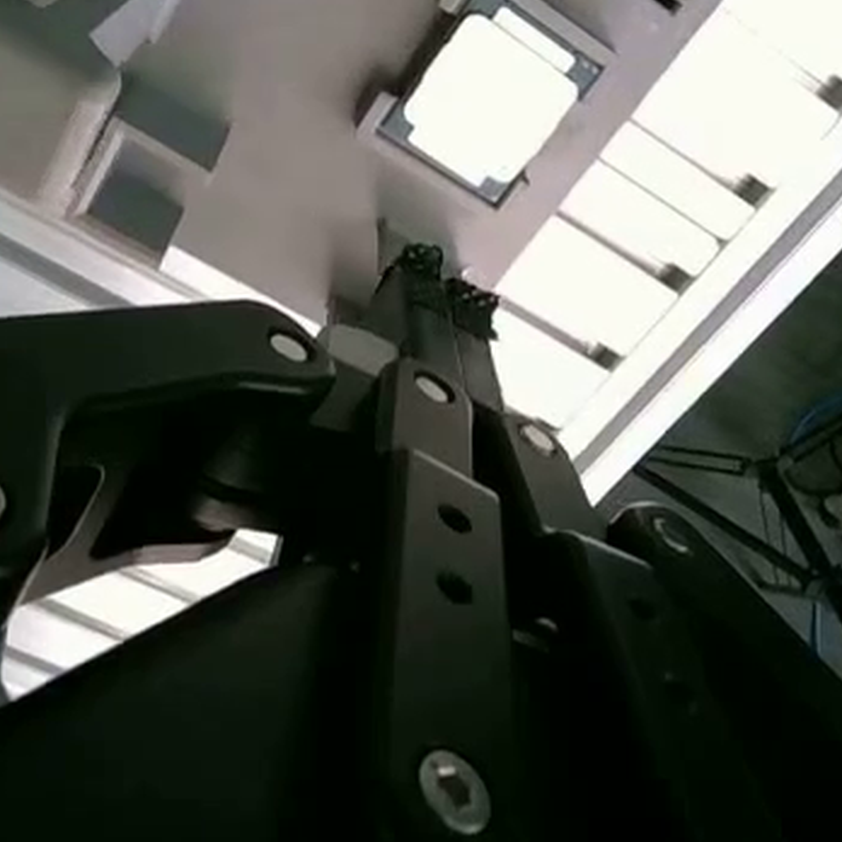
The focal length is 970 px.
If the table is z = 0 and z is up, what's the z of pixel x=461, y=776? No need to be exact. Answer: 27 cm
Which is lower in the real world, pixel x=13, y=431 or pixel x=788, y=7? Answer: Pixel x=788, y=7
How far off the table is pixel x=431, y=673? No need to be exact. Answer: 27 cm
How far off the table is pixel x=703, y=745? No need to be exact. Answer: 27 cm
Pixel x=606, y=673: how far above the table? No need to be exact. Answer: 26 cm
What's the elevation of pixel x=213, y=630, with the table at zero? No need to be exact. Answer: 26 cm
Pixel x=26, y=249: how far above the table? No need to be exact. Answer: 0 cm
